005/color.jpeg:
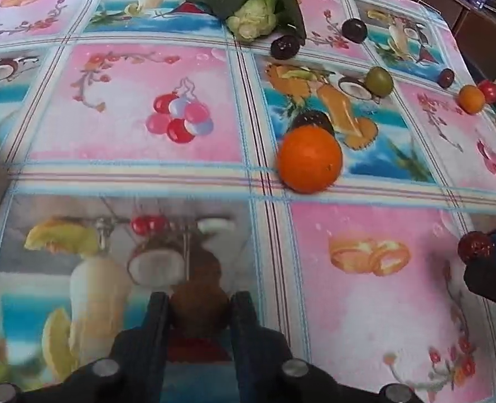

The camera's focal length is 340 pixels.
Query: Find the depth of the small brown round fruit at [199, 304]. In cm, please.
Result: 11
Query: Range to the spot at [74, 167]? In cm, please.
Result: 17
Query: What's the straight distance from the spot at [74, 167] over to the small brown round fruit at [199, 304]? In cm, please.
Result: 11
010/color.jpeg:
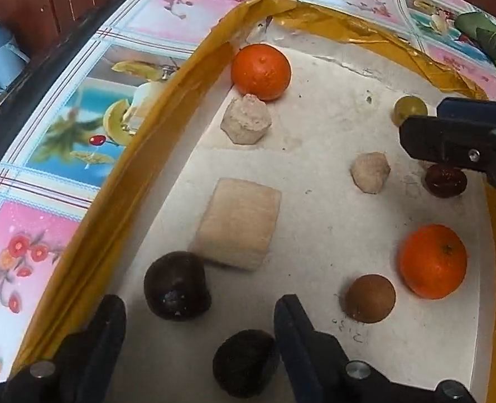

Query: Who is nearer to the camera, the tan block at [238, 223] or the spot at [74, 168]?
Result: tan block at [238, 223]
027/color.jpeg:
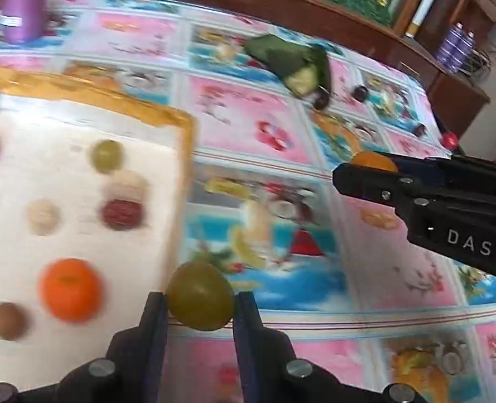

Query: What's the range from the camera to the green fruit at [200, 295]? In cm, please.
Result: 12
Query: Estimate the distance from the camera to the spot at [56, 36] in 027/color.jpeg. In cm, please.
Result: 36
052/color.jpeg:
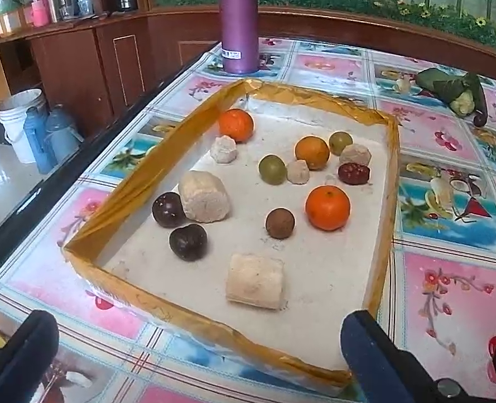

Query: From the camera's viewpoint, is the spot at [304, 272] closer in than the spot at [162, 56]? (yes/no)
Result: Yes
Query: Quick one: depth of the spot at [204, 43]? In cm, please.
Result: 137
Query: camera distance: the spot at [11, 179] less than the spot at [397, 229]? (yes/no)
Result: No
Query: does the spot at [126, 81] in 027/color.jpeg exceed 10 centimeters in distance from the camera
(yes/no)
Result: Yes
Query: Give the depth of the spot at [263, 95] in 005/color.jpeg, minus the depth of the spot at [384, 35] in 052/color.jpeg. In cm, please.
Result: -94
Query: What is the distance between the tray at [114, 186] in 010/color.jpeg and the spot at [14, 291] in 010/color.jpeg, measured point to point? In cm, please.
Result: 8
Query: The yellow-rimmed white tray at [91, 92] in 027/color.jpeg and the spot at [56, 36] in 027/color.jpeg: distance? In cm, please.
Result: 22
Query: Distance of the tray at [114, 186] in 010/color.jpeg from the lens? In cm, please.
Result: 11
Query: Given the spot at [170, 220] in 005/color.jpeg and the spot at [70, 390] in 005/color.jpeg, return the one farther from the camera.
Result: spot at [170, 220] in 005/color.jpeg
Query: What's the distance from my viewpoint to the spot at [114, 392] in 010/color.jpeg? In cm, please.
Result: 11
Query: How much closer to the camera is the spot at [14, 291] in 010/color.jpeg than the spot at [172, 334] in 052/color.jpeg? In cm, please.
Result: 7
